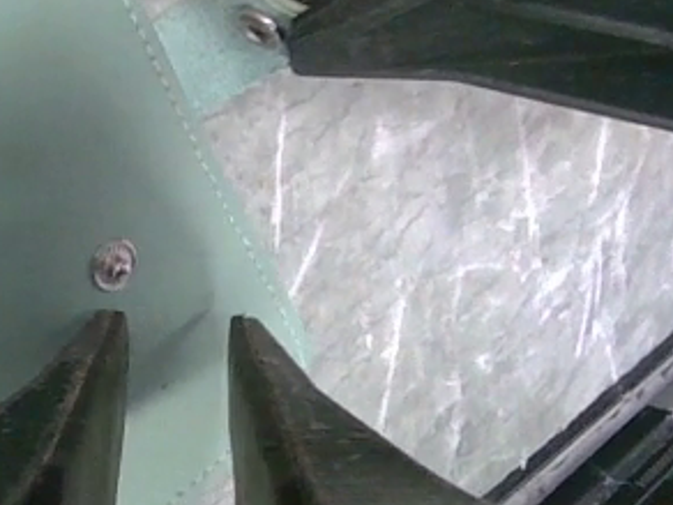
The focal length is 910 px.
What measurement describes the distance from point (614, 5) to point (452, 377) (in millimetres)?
161

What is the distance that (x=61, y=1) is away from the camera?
0.123m

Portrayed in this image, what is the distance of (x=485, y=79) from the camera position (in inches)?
5.88

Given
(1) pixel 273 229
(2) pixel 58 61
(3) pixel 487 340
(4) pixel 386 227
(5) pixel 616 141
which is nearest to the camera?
(2) pixel 58 61

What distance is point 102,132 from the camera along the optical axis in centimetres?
13.3

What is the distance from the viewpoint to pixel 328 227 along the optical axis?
0.225 m

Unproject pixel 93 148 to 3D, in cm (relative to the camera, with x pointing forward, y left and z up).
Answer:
(13.2, 3.7, 1.6)

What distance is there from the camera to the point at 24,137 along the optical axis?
12.4cm

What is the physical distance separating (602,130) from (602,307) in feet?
0.213

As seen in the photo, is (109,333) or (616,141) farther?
(616,141)

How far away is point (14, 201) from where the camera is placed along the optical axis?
0.126 metres

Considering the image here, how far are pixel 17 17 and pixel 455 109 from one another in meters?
0.152

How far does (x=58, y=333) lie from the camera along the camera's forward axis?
0.138 meters

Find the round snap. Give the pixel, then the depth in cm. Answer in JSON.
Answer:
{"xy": [114, 264], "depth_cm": 14.0}

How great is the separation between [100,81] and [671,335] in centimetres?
31.1

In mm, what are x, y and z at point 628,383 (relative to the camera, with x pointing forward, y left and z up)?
(372, -110, -50)

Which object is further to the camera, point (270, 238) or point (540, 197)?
point (540, 197)

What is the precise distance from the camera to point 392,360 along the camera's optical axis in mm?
255
